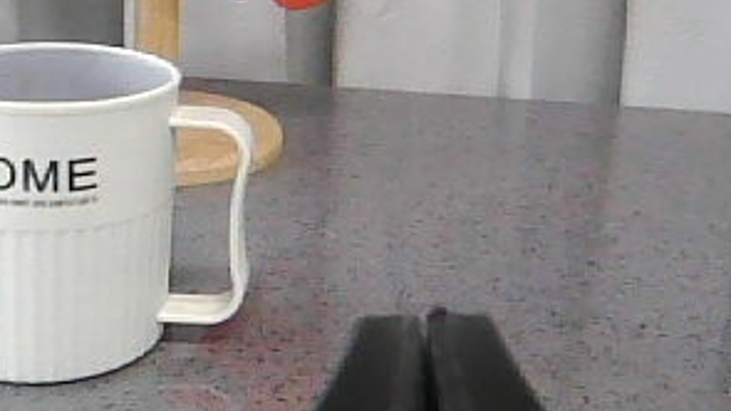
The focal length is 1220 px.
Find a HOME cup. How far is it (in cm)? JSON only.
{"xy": [43, 137], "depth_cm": 37.2}
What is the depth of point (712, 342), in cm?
46.3
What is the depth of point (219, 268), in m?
0.497
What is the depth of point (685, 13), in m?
0.752
